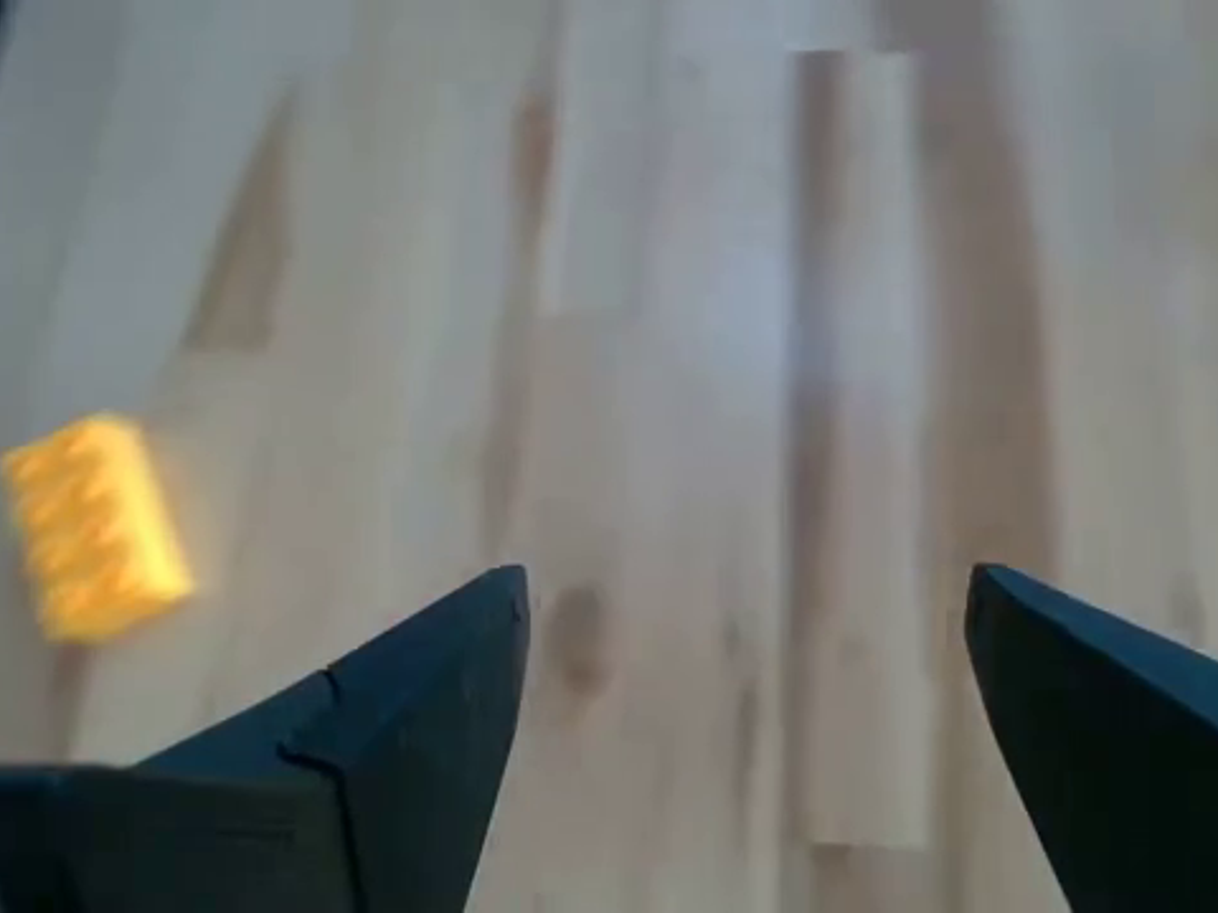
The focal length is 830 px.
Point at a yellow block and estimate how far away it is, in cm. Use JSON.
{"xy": [107, 566], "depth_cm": 24.7}
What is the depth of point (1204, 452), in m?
0.27
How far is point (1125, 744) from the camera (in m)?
0.07
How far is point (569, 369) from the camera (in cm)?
28.5
